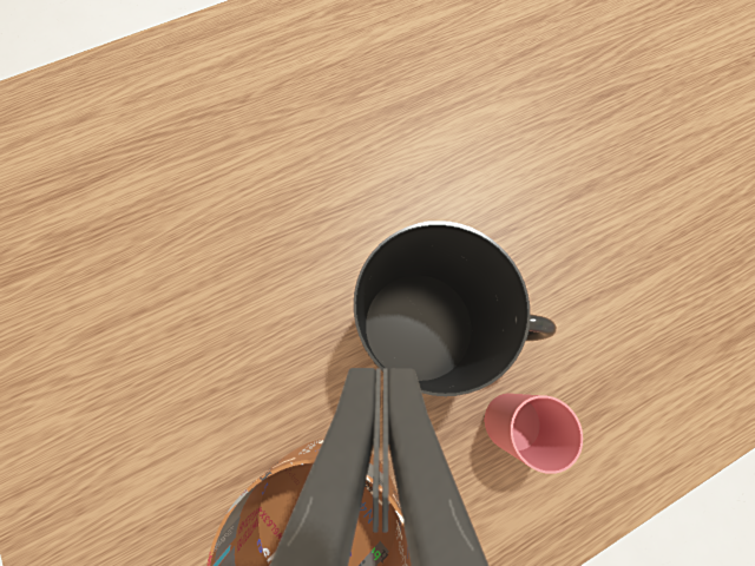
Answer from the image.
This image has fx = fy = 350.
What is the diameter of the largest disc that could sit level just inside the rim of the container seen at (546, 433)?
0.042 metres.
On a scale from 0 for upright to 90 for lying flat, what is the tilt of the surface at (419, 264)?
5 degrees.
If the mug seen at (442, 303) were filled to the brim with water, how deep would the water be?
0.094 metres.
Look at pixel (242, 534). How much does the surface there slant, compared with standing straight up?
2 degrees.
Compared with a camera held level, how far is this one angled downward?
76 degrees.
